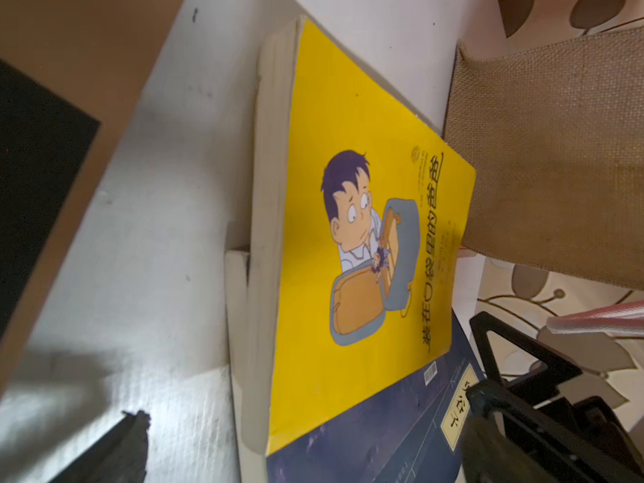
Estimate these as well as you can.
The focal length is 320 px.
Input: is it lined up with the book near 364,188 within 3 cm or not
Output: no
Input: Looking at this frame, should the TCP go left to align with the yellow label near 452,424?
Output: no
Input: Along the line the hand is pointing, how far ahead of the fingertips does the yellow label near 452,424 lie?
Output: 0.154 m
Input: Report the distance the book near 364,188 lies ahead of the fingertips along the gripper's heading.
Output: 0.085 m
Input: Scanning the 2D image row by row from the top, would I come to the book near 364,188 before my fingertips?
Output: yes
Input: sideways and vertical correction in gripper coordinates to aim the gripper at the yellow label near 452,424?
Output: right 0.153 m; down 0.208 m
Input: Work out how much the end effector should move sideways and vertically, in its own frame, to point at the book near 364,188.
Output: right 0.028 m; up 0.046 m
